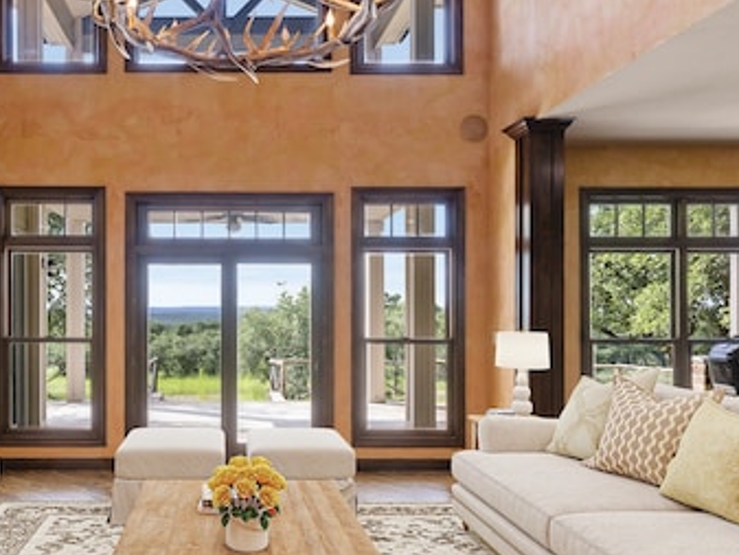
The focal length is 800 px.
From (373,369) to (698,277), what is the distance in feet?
8.96

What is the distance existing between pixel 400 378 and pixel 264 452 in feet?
7.57

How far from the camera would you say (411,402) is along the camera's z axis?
690 centimetres

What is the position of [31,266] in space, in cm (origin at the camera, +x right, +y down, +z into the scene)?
(-289, -10, 656)

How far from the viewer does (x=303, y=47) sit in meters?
4.20

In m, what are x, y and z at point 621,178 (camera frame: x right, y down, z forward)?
(1.99, -0.78, 6.76)

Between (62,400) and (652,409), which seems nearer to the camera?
(652,409)

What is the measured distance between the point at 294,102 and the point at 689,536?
4702 mm

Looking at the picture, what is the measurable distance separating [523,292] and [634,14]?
7.05 ft

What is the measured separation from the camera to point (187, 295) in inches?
264

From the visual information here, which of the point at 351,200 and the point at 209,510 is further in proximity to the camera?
the point at 351,200

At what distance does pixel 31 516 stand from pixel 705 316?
5.39m

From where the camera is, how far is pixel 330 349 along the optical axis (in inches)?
266

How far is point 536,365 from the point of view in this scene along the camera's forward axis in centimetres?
530

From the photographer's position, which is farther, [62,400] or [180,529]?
[62,400]

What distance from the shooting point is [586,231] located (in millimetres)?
6745

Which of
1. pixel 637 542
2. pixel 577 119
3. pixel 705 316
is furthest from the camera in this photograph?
pixel 705 316

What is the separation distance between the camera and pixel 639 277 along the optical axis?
22.4ft

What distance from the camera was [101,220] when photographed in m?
6.49

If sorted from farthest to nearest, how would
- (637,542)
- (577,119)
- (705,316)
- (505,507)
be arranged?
(705,316), (577,119), (505,507), (637,542)

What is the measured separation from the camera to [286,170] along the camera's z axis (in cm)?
666

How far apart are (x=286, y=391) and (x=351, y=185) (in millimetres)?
1837

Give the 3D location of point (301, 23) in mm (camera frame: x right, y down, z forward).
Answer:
(-655, -2382, 7587)
